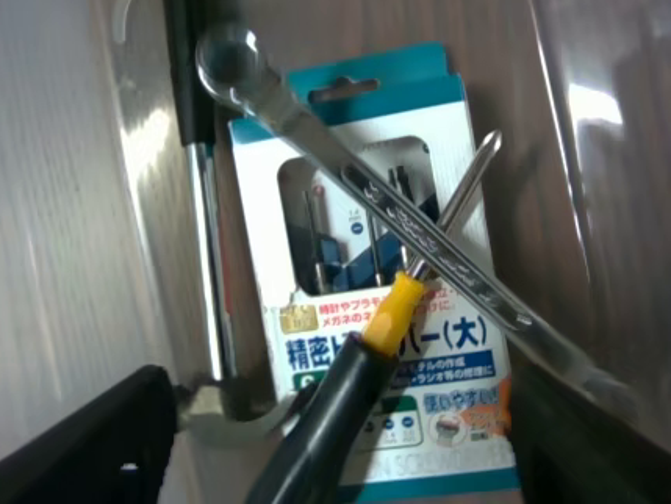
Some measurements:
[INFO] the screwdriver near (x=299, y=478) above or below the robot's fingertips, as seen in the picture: below
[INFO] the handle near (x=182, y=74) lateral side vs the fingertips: left
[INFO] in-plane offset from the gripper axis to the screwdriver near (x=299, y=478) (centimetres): 1 left and 6 down
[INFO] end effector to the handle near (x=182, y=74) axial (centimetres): 11
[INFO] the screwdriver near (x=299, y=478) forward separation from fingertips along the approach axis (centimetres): 3
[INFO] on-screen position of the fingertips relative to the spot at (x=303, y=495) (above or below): above
